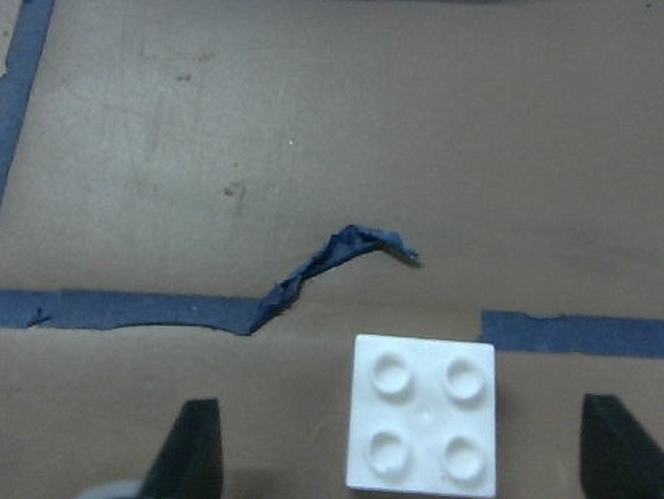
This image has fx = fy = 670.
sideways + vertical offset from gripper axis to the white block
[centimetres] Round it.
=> Slide 1 cm right and 1 cm up.
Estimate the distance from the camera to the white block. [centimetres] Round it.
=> I'd say 15 cm.
